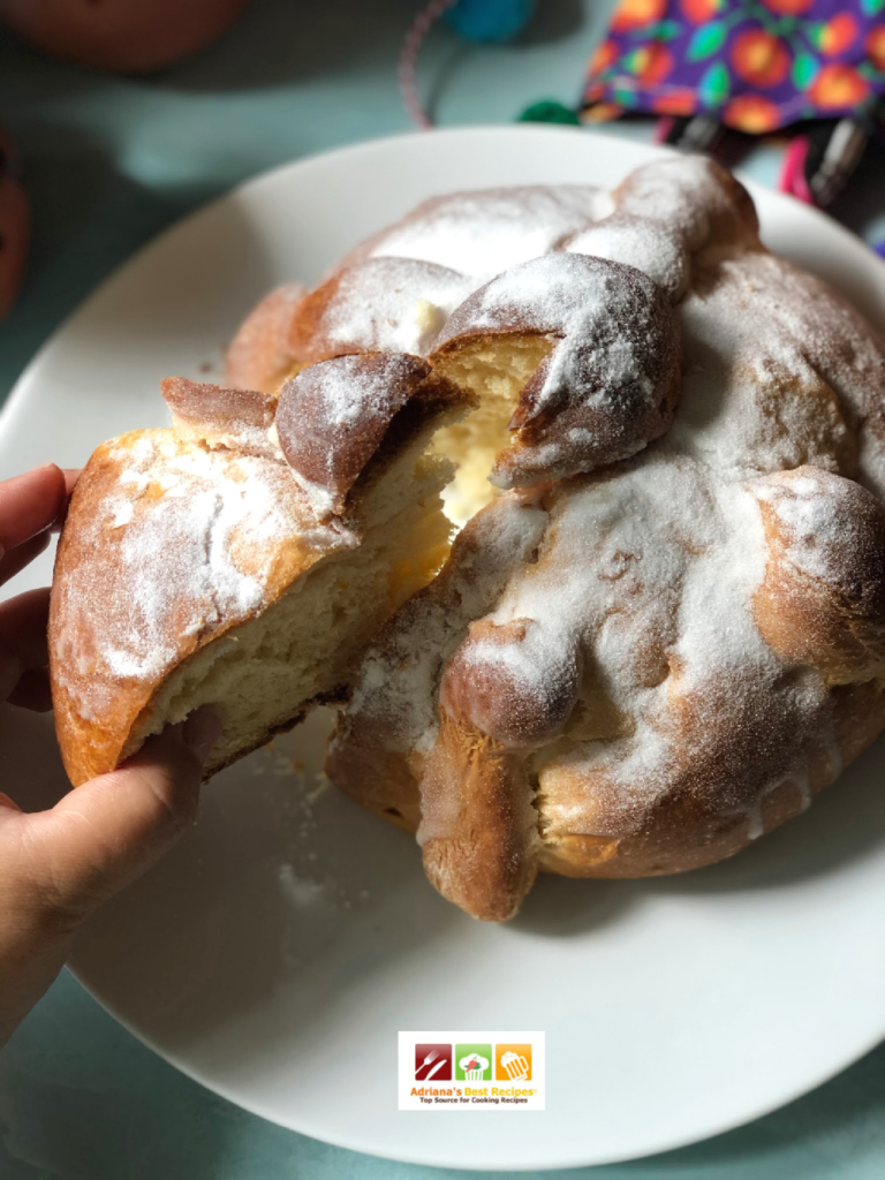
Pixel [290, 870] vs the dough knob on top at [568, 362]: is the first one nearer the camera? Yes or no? no
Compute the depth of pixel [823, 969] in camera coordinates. approx. 40.0 cm
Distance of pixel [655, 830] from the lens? approx. 38.3 cm
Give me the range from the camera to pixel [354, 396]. approx. 35.4 cm
